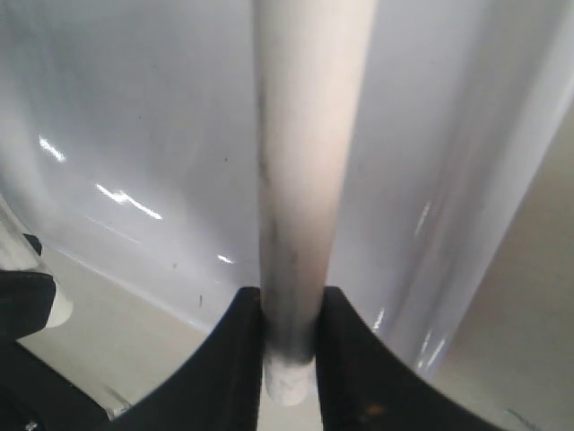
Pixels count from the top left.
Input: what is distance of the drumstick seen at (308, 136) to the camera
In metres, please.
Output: Its depth is about 0.065m.
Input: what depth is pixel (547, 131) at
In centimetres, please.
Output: About 9.2cm.
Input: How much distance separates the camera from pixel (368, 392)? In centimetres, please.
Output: 7.0cm, roughly.
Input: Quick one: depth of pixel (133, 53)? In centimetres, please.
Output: Around 13.8cm.
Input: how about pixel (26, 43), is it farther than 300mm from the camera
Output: nope
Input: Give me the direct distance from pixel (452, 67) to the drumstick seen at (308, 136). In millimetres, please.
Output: roughly 48mm
